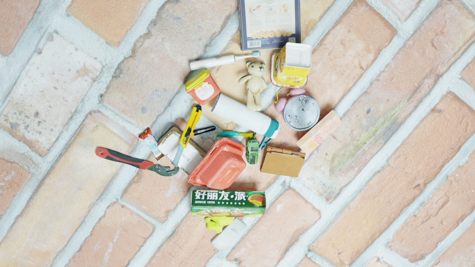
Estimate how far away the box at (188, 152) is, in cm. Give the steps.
Edges: (164, 135), (197, 164)
Physical span ≈ 14.4 cm
Apparent span = √((197 - 164)² + (164 - 135)²) = 44 px
Focal length ≈ 340 px
Distance from the camera = focal length × physical span / apparent span = 340 × 14.4 / 44 = 111.3 cm
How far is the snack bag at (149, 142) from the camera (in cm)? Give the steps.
Edges: (143, 131), (163, 156)
Physical span ≈ 10.4 cm
Apparent span = √((163 - 143)² + (156 - 131)²) = 32 px
Distance from the camera = focal length × physical span / apparent span = 340 × 10.4 / 32 = 110.5 cm
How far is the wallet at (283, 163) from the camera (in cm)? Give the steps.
Edges: (263, 159), (302, 165)
Physical span ≈ 13.1 cm
Apparent span = √((302 - 263)² + (165 - 159)²) = 39 px
Distance from the camera = focal length × physical span / apparent span = 340 × 13.1 / 39 = 114.2 cm
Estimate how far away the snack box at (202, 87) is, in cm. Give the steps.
Edges: (186, 92), (210, 73)
Physical span ≈ 9.3 cm
Apparent span = √((210 - 186)² + (92 - 73)²) = 31 px
Distance from the camera = focal length × physical span / apparent span = 340 × 9.3 / 31 = 102.0 cm
